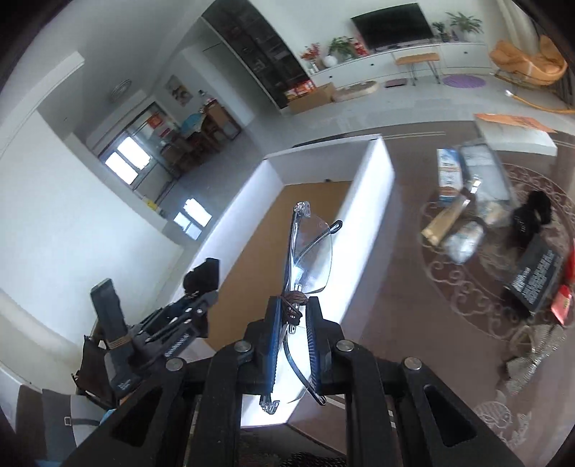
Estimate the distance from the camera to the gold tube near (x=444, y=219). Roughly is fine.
0.27 m
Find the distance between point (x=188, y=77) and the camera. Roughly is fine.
3.18 m
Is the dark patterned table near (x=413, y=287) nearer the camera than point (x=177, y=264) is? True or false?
true
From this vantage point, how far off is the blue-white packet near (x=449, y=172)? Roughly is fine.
0.30 m
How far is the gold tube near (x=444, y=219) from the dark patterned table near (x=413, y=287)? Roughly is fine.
0.11 m
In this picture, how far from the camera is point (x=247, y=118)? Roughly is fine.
3.99 m
